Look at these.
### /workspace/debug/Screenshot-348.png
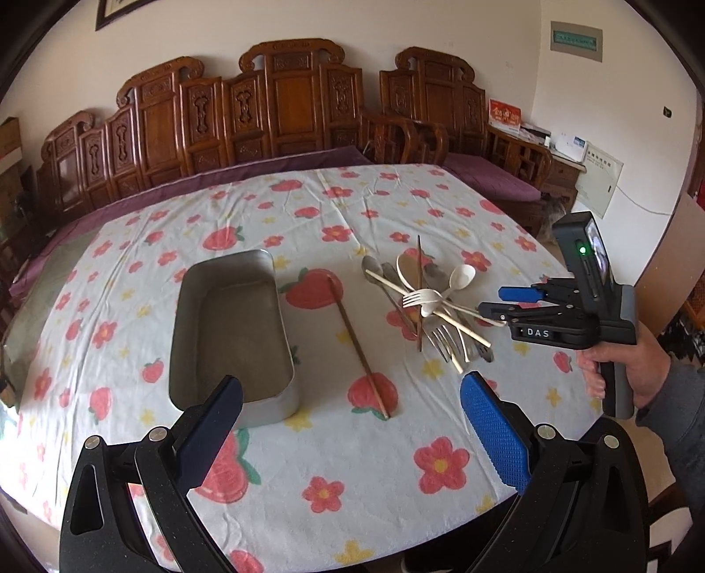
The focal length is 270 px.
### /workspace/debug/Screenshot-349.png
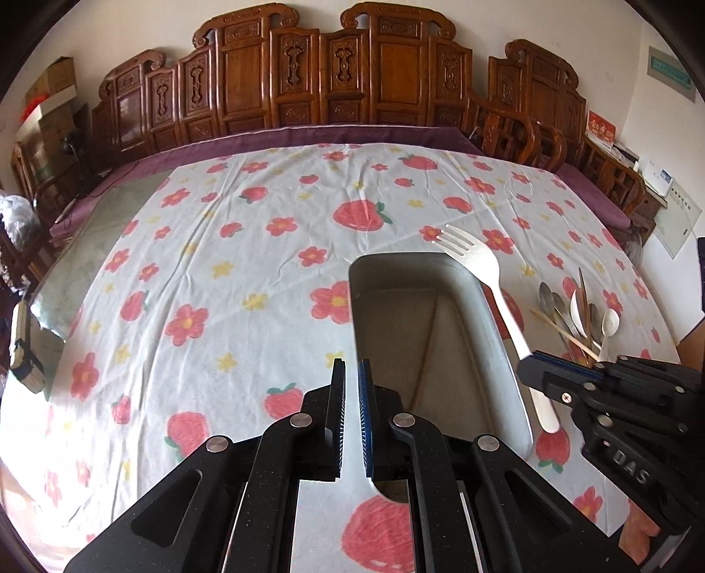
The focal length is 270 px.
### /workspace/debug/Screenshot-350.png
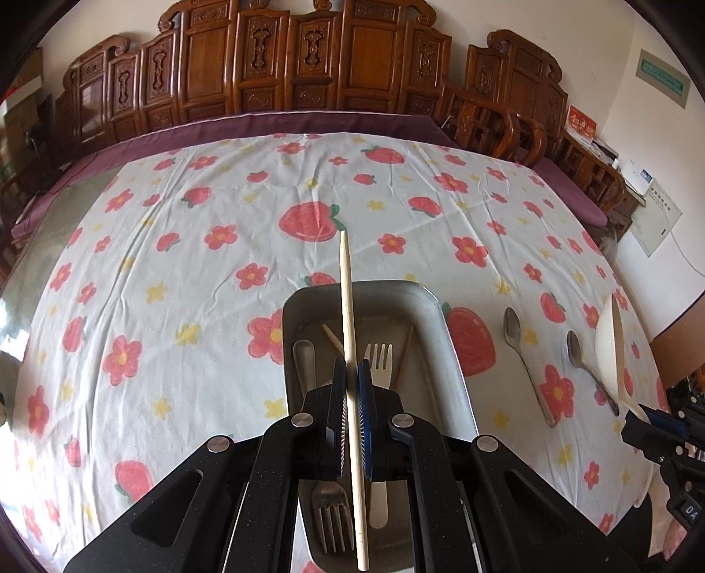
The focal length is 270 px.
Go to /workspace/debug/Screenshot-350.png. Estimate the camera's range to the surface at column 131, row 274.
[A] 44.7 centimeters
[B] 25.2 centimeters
B
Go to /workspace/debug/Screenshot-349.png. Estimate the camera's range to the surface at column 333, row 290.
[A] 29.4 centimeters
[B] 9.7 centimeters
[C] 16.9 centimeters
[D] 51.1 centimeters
A
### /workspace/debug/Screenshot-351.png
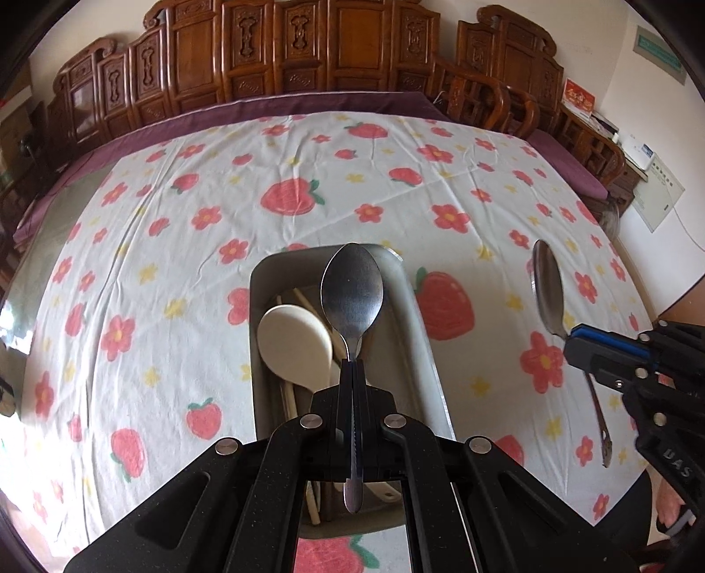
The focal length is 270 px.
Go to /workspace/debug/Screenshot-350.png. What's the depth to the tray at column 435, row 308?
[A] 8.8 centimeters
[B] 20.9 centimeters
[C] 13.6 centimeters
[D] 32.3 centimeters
B
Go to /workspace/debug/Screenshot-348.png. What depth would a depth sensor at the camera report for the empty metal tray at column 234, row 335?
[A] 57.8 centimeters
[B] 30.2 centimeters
B
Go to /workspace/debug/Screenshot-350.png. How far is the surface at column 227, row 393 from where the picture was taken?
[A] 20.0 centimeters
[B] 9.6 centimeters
A
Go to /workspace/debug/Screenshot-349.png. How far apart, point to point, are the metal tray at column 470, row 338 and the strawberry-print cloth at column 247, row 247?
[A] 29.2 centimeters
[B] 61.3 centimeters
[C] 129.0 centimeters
A
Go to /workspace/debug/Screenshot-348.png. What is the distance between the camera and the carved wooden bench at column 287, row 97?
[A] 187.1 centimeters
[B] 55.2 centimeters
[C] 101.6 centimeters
C
